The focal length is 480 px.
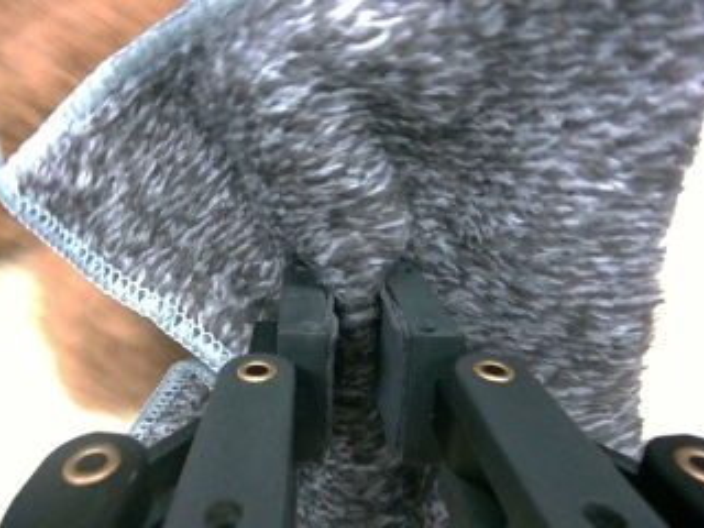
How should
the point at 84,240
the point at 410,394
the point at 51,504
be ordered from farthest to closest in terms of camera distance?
1. the point at 84,240
2. the point at 410,394
3. the point at 51,504

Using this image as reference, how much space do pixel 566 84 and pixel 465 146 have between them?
0.066 feet

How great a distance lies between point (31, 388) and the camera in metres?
0.177

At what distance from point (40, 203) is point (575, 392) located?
121 millimetres

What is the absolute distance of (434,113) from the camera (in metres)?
0.091

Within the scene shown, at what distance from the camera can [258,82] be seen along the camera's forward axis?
0.284ft

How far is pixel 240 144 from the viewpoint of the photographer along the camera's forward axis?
0.303ft

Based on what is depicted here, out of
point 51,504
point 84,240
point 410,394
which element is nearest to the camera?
point 51,504

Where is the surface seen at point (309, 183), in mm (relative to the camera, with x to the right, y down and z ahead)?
(-8, -15, 92)

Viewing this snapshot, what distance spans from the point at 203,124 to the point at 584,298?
0.274 feet

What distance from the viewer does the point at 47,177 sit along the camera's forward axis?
9.2 cm

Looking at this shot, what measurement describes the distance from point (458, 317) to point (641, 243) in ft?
0.125

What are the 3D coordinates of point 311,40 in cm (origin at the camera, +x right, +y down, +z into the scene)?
(-0.7, -4.0, 8.5)

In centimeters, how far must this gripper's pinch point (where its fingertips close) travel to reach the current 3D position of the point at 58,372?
13.9

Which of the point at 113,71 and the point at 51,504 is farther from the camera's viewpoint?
the point at 113,71

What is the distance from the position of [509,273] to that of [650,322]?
0.094 feet

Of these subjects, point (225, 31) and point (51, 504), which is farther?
point (225, 31)

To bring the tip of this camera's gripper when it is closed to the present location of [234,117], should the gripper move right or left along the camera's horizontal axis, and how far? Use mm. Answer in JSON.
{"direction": "left", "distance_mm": 20}

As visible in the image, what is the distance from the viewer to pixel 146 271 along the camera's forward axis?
0.344 ft

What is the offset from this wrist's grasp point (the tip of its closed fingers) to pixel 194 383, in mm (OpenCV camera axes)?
(-36, 23, 1)

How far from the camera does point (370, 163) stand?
93 millimetres

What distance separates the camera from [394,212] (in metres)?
0.096

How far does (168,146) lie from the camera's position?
97mm

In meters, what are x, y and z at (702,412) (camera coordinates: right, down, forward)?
(0.130, 0.055, 0.191)

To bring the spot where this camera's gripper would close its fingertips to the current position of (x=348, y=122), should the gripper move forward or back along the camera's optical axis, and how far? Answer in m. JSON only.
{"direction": "back", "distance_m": 0.022}

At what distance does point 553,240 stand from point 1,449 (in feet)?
0.642
